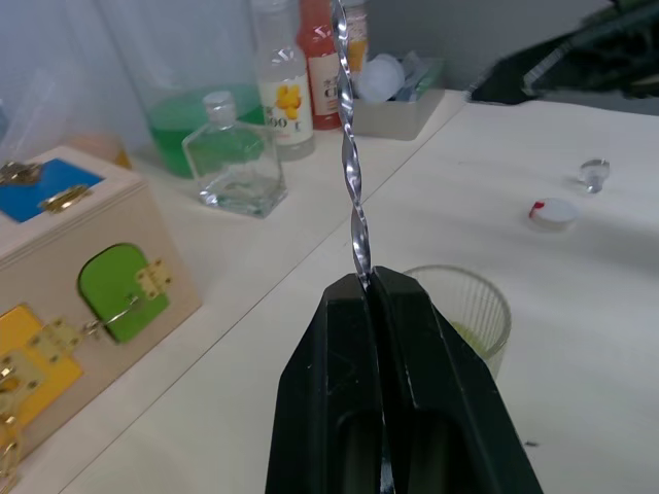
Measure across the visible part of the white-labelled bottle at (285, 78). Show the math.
Actual size: about 5.9 cm
Edge pixels: (258, 81), (306, 76)
Apparent size = sqrt((306 - 258)^2 + (81 - 76)^2) = 48 px
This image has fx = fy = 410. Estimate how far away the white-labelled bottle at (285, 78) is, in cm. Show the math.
Distance = focal length * actual size / apparent size = 410 * 5.9 / 48 = 50.4 cm
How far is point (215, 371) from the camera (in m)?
0.308
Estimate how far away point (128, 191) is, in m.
0.277
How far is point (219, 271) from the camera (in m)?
0.395
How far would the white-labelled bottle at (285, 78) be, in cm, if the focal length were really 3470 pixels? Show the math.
Distance = focal length * actual size / apparent size = 3470 * 5.9 / 48 = 426.5 cm
